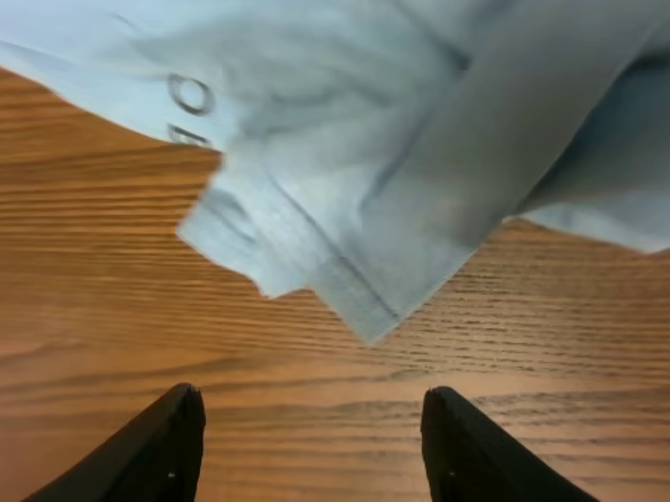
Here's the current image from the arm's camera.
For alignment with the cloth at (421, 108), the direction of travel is right.
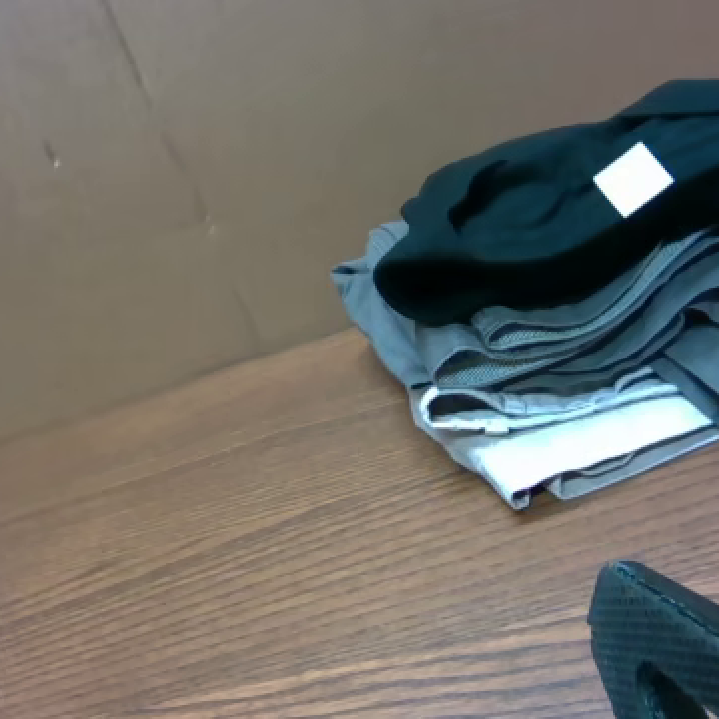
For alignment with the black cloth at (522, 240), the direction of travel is right.
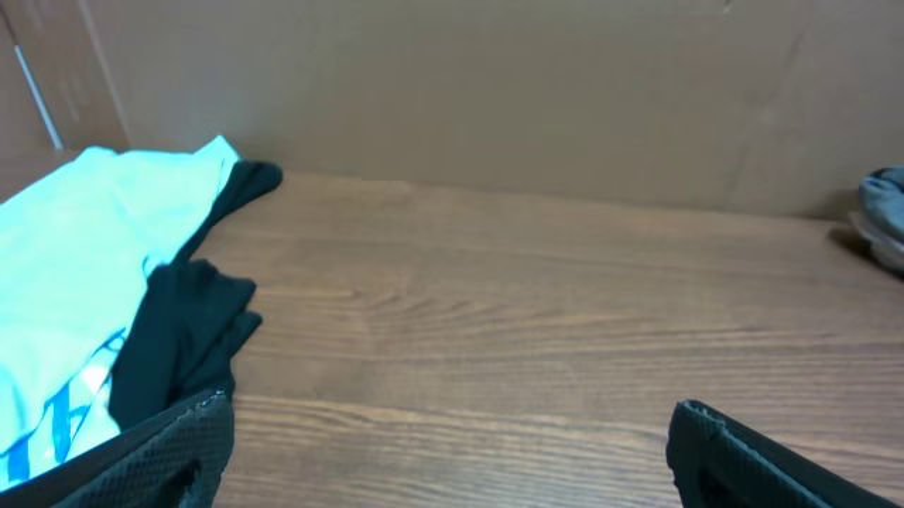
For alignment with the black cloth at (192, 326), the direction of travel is left.
